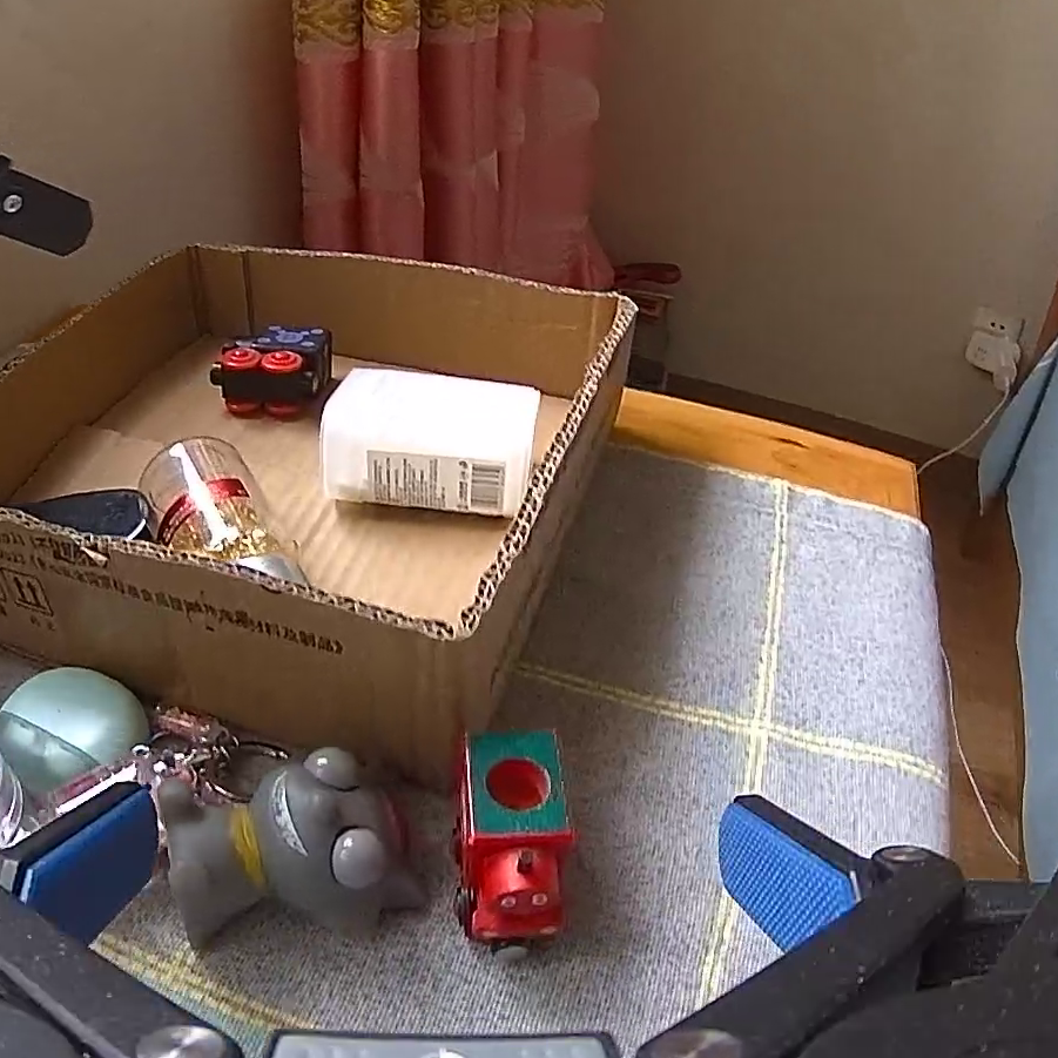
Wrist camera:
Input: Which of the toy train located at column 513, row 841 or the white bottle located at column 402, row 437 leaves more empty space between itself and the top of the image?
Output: The toy train
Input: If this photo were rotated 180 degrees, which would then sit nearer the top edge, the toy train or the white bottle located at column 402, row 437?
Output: The toy train
